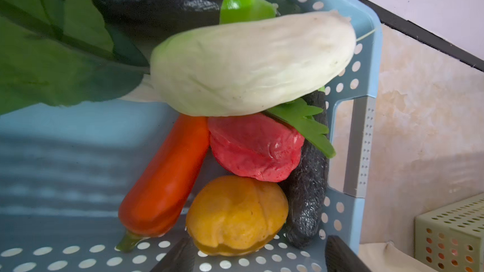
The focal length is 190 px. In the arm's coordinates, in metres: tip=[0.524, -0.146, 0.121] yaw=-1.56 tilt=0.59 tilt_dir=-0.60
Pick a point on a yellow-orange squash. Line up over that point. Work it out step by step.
Yellow-orange squash: pixel (236, 214)
Spot straight below the gripper: (236, 221)
Offset right in the picture ≈ 0.001 m
Offset up in the picture ≈ 0.003 m
Picture right, in the arm's axes = (cos(yaw), sin(yaw)) = (cos(-1.56), sin(-1.56)) = (0.011, -1.000)
Picture up, in the arm's axes = (-sin(yaw), cos(yaw)) = (1.000, 0.011)
Move = offset right * picture right + offset up * picture up = 0.001 * (0.011, -1.000) + 0.003 * (1.000, 0.011) = (0.003, -0.001) m
Target = tip + move = (0.524, -0.146) + (0.003, -0.001) = (0.527, -0.147) m
Length of the move = sqrt(0.003^2 + (-0.001)^2) = 0.003 m
Lined up before moving (within 0.02 m)? 0.003 < 0.02, so yes
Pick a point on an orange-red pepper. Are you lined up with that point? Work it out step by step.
Orange-red pepper: pixel (166, 174)
Spot straight below the gripper: (236, 221)
Offset right in the picture ≈ -0.045 m
Offset up in the picture ≈ 0.029 m
Picture right, in the arm's axes = (cos(yaw), sin(yaw)) = (cos(-1.56), sin(-1.56)) = (0.011, -1.000)
Picture up, in the arm's axes = (-sin(yaw), cos(yaw)) = (1.000, 0.011)
Move = offset right * picture right + offset up * picture up = -0.045 * (0.011, -1.000) + 0.029 * (1.000, 0.011) = (0.029, 0.045) m
Target = tip + move = (0.524, -0.146) + (0.029, 0.045) = (0.553, -0.101) m
Length of the move = sqrt(0.029^2 + 0.045^2) = 0.054 m
Lined up (within 0.02 m)? 0.054 >= 0.02, so no
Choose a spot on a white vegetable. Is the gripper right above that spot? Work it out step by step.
White vegetable: pixel (248, 66)
Spot straight below the gripper: (236, 221)
Offset right in the picture ≈ -0.004 m
Offset up in the picture ≈ 0.086 m
Picture right, in the arm's axes = (cos(yaw), sin(yaw)) = (cos(-1.56), sin(-1.56)) = (0.011, -1.000)
Picture up, in the arm's axes = (-sin(yaw), cos(yaw)) = (1.000, 0.011)
Move = offset right * picture right + offset up * picture up = -0.004 * (0.011, -1.000) + 0.086 * (1.000, 0.011) = (0.086, 0.005) m
Target = tip + move = (0.524, -0.146) + (0.086, 0.005) = (0.610, -0.141) m
Length of the move = sqrt(0.086^2 + 0.005^2) = 0.086 m
Lined up (within 0.02 m)? 0.086 >= 0.02, so no
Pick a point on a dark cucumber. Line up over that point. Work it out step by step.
Dark cucumber: pixel (306, 191)
Spot straight below the gripper: (236, 221)
Offset right in the picture ≈ 0.069 m
Offset up in the picture ≈ 0.010 m
Picture right, in the arm's axes = (cos(yaw), sin(yaw)) = (cos(-1.56), sin(-1.56)) = (0.011, -1.000)
Picture up, in the arm's axes = (-sin(yaw), cos(yaw)) = (1.000, 0.011)
Move = offset right * picture right + offset up * picture up = 0.069 * (0.011, -1.000) + 0.010 * (1.000, 0.011) = (0.011, -0.069) m
Target = tip + move = (0.524, -0.146) + (0.011, -0.069) = (0.535, -0.215) m
Length of the move = sqrt(0.011^2 + (-0.069)^2) = 0.070 m
Lined up before moving (within 0.02 m)? 0.070 >= 0.02, so no
